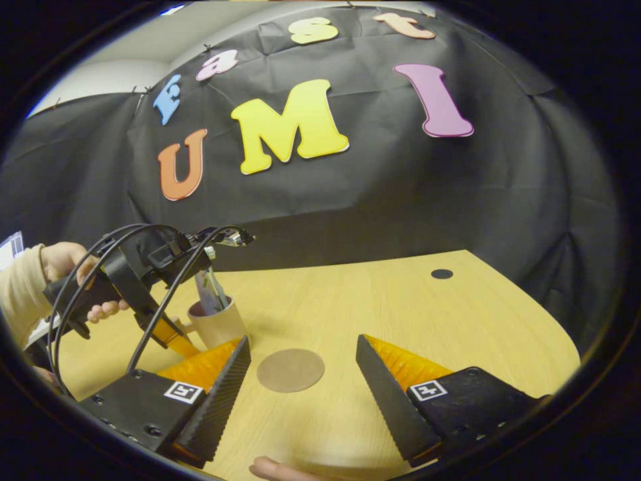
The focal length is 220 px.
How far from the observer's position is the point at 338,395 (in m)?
0.19

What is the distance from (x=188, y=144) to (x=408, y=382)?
985 millimetres

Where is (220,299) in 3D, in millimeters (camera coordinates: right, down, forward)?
(-152, 102, 290)

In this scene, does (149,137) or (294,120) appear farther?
(149,137)

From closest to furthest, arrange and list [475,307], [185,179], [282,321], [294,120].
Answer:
1. [475,307]
2. [282,321]
3. [294,120]
4. [185,179]

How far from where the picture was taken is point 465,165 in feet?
1.41

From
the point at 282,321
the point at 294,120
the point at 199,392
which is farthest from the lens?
the point at 294,120

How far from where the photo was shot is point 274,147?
0.59 meters

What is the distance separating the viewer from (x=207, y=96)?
1.959ft

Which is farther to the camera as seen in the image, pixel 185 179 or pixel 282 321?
pixel 185 179

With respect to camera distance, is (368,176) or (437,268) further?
(368,176)

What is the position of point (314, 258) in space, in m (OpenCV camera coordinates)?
(-0.016, 0.062, 0.636)

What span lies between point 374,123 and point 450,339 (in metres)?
0.57

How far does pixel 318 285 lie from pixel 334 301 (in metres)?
0.10

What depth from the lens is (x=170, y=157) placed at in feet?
2.31

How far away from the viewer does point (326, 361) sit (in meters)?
0.26

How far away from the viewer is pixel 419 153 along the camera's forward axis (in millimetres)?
463

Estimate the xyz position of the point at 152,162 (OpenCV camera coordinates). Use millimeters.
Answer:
(-800, -442, 725)

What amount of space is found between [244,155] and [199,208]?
275 millimetres

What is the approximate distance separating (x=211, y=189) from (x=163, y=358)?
62.6 cm

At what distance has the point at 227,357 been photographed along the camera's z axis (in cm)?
10.4

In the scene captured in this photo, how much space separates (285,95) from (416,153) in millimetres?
453

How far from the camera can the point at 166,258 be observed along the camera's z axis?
219mm
